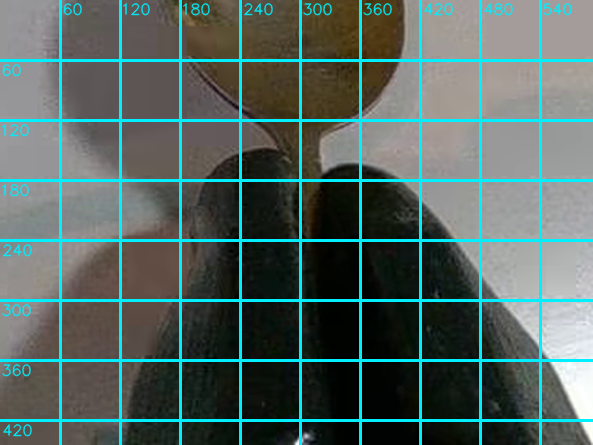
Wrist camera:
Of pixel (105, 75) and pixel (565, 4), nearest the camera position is pixel (105, 75).
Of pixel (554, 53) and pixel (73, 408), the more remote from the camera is pixel (554, 53).
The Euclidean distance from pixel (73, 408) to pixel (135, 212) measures 0.028 m.
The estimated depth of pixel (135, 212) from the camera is 0.109 m.
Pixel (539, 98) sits 0.127 m from the camera.
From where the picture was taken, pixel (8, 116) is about 0.112 m away.
